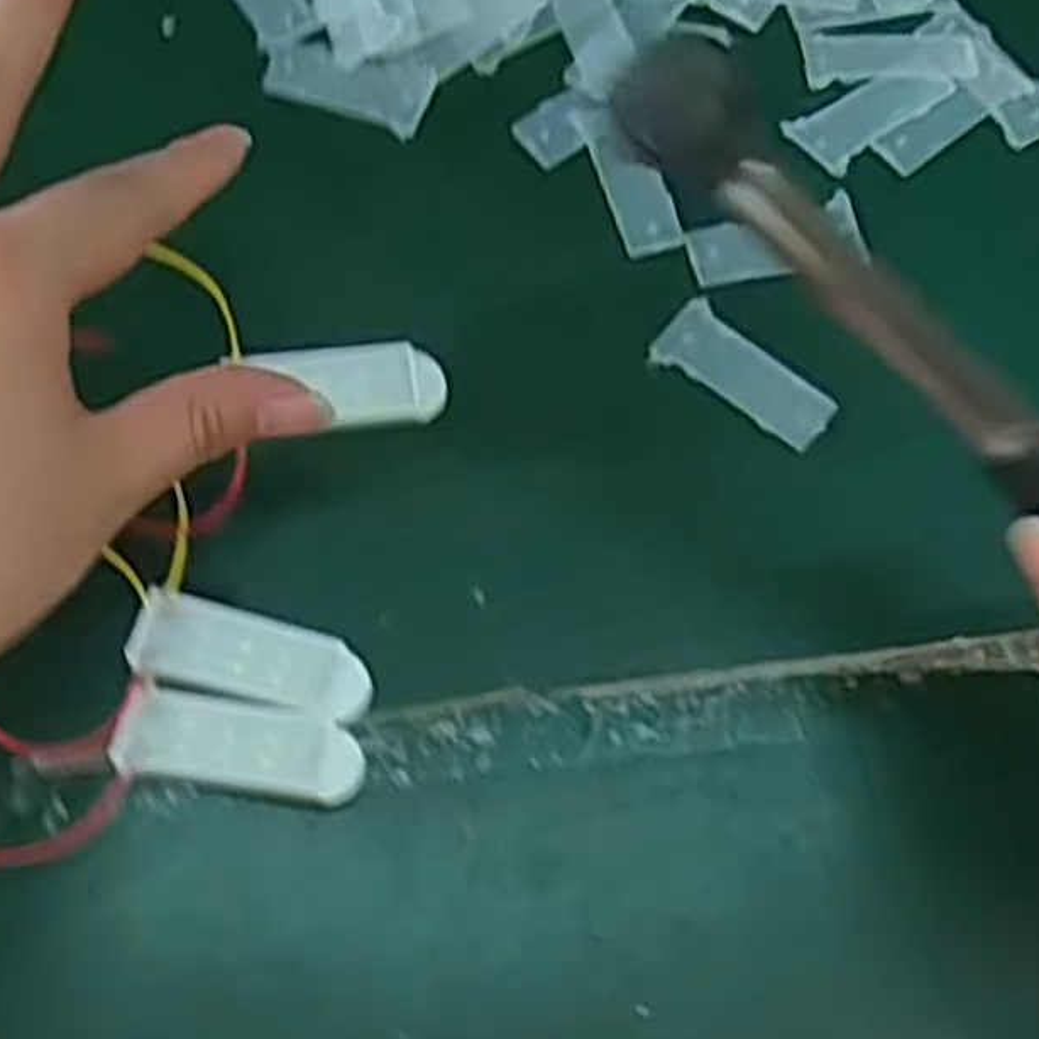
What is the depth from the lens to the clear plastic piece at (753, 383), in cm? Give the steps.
Opposite edges: (666, 324), (813, 443)
Actual size parallel to the image plane ≈ 5.0 cm
Apparent size = √((813 − 666)² + (443 − 324)²) = 189 px
Focal length ≈ 1340 px
Distance = focal length × actual size / apparent size = 1340 × 5.0 / 189 = 35.4 cm
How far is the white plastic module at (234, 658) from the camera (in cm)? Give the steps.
Opposite edges: (132, 627), (372, 695)
Actual size parallel to the image plane ≈ 6.2 cm
Apparent size = √((372 − 132)² + (695 − 627)²) = 249 px
Distance = focal length × actual size / apparent size = 1340 × 6.2 / 249 = 33.4 cm
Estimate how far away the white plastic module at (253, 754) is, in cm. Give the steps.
Opposite edges: (118, 728), (366, 768)
Actual size parallel to the image plane ≈ 6.1 cm
Apparent size = √((366 − 118)² + (768 − 728)²) = 251 px
Distance = focal length × actual size / apparent size = 1340 × 6.1 / 251 = 32.6 cm
